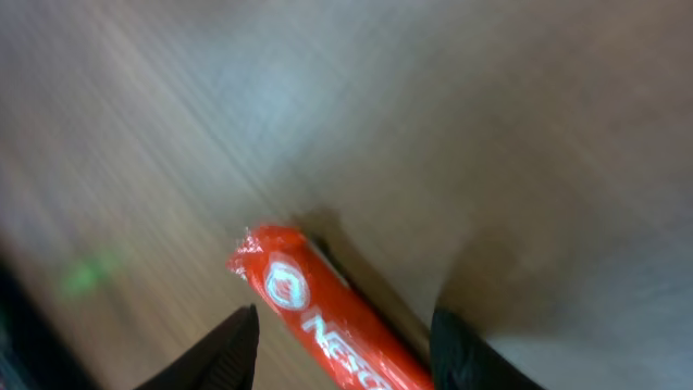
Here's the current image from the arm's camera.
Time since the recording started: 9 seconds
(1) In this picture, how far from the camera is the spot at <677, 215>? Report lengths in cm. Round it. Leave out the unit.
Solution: 7
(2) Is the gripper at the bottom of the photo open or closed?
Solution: The gripper is open, with a gap between its two fingers.
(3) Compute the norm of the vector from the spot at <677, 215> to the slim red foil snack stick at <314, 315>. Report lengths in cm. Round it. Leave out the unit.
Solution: 8
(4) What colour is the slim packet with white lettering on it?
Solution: The packet is red.
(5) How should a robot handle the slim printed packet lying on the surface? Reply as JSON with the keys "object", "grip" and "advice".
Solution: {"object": "slim printed packet", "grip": "gentle", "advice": "Grasp it across its narrow width and avoid squeezing hard, so it does not tear or burst."}
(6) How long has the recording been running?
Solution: 9 seconds
